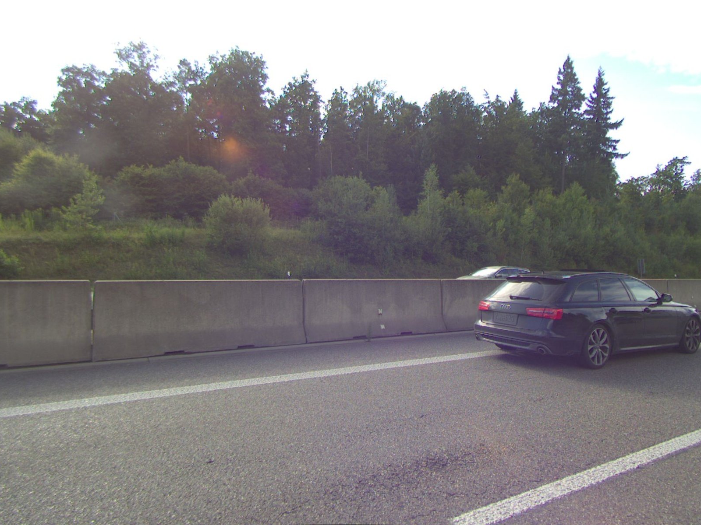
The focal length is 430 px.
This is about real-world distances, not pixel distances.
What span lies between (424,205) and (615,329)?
1436 inches

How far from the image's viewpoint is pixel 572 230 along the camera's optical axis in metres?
49.1

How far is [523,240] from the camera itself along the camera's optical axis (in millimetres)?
48175

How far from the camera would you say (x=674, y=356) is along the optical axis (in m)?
7.43

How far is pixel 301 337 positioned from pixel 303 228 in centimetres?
2789

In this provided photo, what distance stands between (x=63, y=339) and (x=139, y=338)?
39.9 inches

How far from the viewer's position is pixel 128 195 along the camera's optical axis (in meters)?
38.8

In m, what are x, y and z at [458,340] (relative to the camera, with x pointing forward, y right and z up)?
(8.57, 2.15, -1.49)

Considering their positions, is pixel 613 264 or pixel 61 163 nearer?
pixel 61 163

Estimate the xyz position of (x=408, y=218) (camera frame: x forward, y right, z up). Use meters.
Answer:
(40.96, 5.48, 4.00)

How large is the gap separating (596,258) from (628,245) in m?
8.39

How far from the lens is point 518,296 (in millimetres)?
6598

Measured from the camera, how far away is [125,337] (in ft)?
22.2

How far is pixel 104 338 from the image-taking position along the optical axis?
6586 millimetres

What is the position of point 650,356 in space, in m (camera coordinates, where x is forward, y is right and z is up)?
(7.40, 5.14, -1.55)

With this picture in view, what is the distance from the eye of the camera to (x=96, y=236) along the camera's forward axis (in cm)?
2666

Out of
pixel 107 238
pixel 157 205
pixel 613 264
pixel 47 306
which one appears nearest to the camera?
pixel 47 306

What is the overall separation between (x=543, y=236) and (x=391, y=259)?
716 inches

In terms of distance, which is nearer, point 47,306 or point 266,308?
point 47,306

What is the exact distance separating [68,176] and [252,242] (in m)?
15.7

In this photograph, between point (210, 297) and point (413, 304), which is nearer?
point (210, 297)

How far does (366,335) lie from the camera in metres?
8.62

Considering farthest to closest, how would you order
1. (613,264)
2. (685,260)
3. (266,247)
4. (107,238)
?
(685,260)
(613,264)
(266,247)
(107,238)
